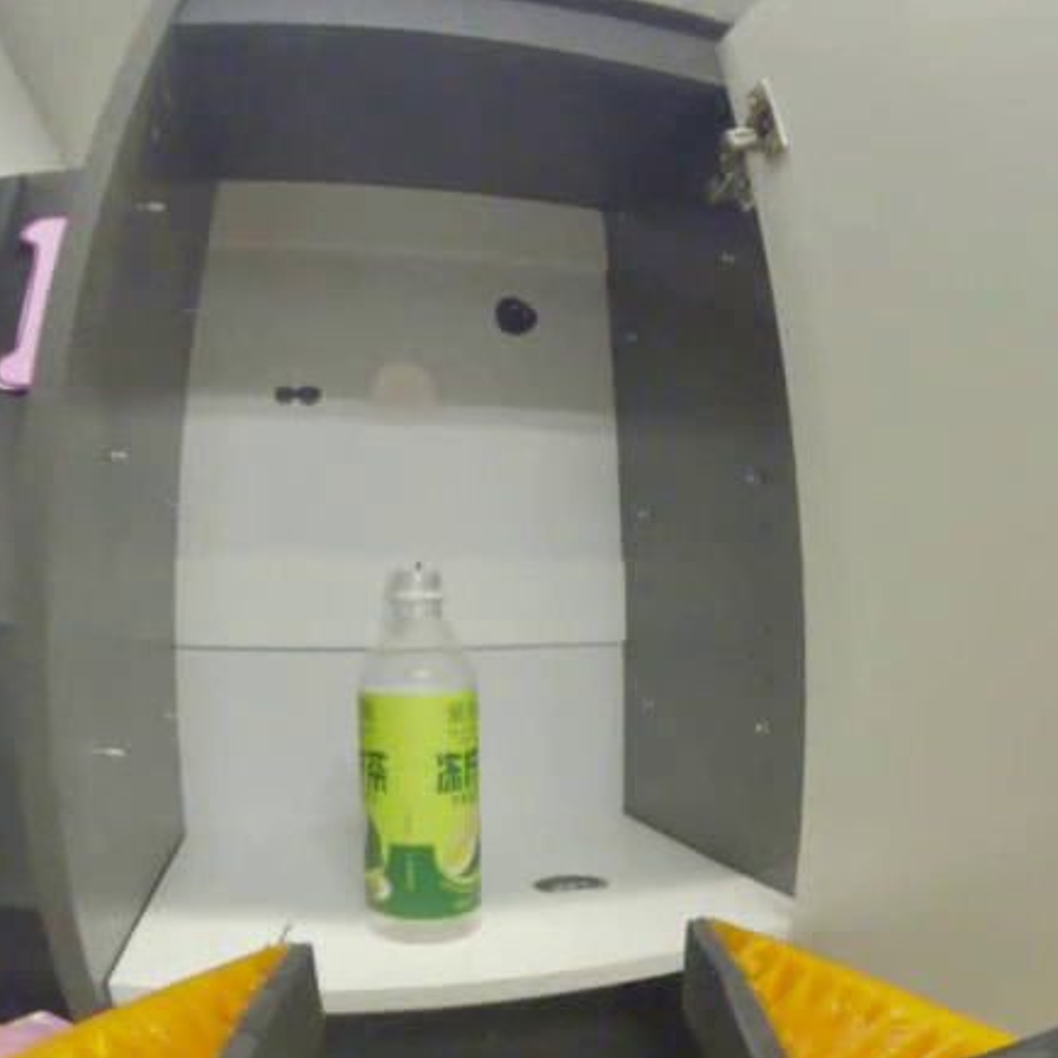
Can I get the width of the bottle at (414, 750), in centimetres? 6.0 cm.
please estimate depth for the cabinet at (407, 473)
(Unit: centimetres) 64.1 cm.
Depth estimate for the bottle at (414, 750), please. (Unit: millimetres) 368 mm.
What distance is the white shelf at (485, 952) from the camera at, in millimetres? 354 mm.
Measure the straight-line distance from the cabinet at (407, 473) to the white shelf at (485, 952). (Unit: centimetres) 42.4 cm.
